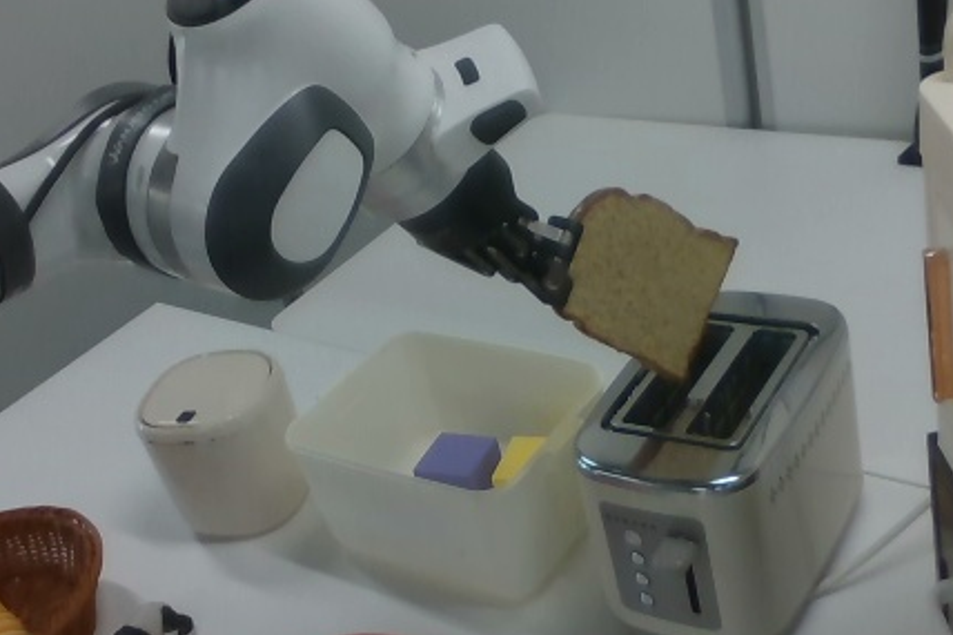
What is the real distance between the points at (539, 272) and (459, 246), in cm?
9.0
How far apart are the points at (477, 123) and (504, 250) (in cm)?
12.1
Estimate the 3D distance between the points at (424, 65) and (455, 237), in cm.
11.2
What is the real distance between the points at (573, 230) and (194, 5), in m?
0.28
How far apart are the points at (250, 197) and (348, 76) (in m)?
0.09
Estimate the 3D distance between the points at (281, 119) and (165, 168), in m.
0.07
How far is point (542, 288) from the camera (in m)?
0.92
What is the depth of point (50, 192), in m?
0.71
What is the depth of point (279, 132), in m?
0.67
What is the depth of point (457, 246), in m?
0.83
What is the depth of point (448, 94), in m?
0.76
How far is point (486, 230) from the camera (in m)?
0.83
